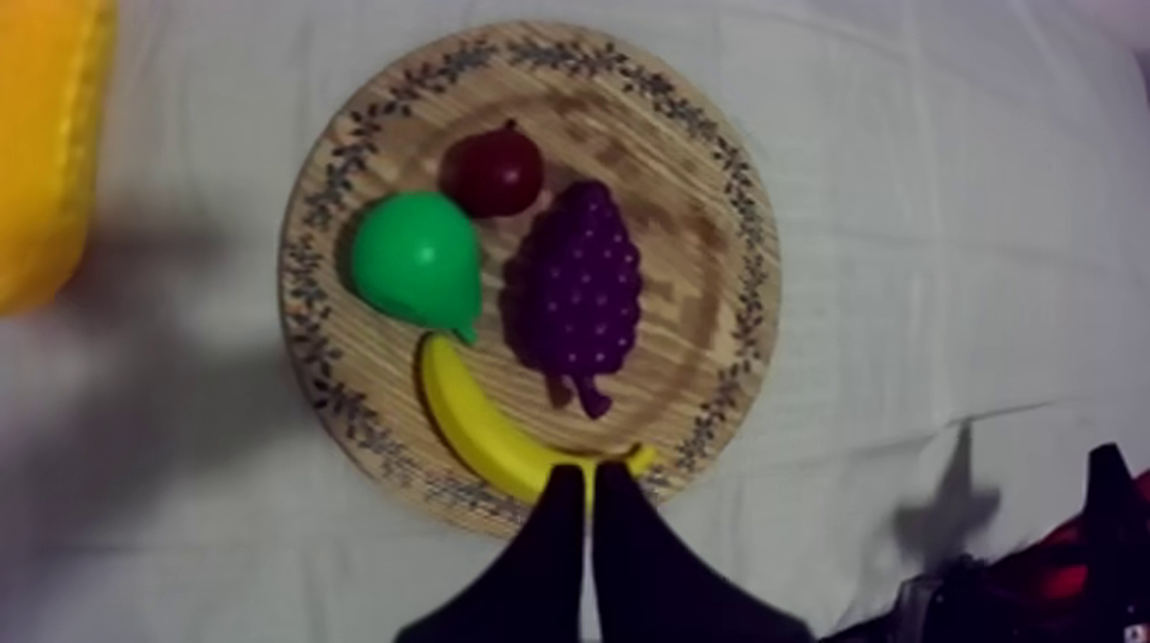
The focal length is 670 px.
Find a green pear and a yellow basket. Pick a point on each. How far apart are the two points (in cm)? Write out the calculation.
Green pear: pixel (418, 257), depth ~ 32.1 cm
Yellow basket: pixel (43, 154), depth ~ 20.8 cm
Difference across the image ~ 15.5 cm
Depth difference = 32.1 - 20.8 = 11.3 cm
Straight-line distance = sqrt(difference across the image**2 + depth difference**2) = sqrt(15.5**2 + 11.3**2) = 19.2 cm
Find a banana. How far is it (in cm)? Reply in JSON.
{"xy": [486, 428], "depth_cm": 35.4}
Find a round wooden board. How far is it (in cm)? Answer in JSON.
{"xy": [700, 221], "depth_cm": 44.0}
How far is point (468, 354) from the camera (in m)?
0.391
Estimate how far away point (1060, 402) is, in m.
0.623
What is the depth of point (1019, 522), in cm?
59.8
